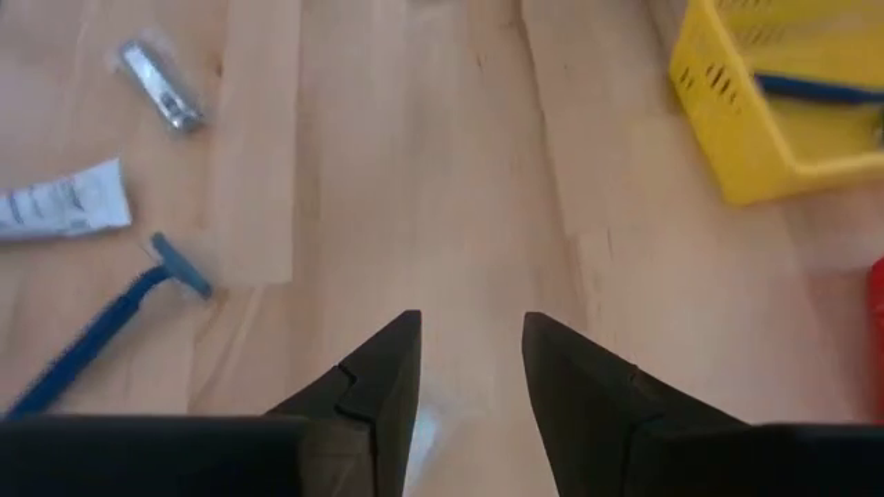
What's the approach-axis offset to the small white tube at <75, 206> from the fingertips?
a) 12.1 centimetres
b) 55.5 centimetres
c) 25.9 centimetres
a
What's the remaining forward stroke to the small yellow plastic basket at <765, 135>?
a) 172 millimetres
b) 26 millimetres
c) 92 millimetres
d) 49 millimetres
c
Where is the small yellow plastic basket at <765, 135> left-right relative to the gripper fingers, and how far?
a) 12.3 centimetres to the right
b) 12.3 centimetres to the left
a
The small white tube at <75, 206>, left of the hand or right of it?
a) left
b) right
a
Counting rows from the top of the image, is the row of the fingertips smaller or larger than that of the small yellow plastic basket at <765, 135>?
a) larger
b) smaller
a
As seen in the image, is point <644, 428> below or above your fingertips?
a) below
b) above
a
